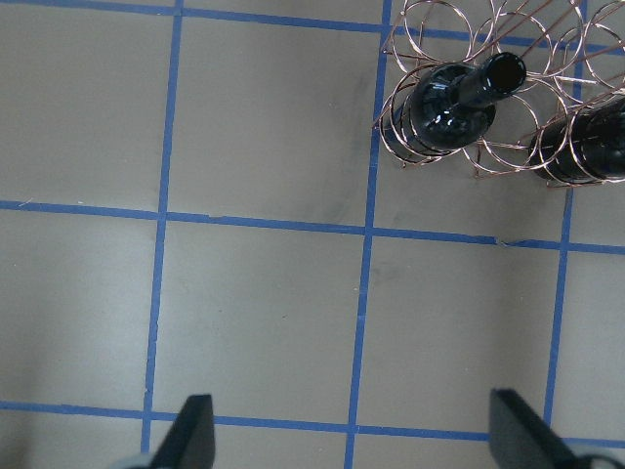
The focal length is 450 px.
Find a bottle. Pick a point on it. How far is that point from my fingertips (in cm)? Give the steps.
Where the fingertips would meet: at (348, 401), depth ≈ 16.0 cm
Bottle: at (447, 111), depth ≈ 35.5 cm
Ahead = object depth - fingertip depth = 35.5 - 16.0 = 19.5 cm
Right of the fingertips ≈ 9.1 cm
Down from the fingertips ≈ -15.4 cm
Total distance = sqrt(ahead^2 + right^2 + down^2) = sqrt(19.5^2 + 9.1^2 + (-15.4)^2) = 26.5 cm
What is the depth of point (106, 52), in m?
0.522
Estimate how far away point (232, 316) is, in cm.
53.4
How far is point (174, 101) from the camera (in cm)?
52.5
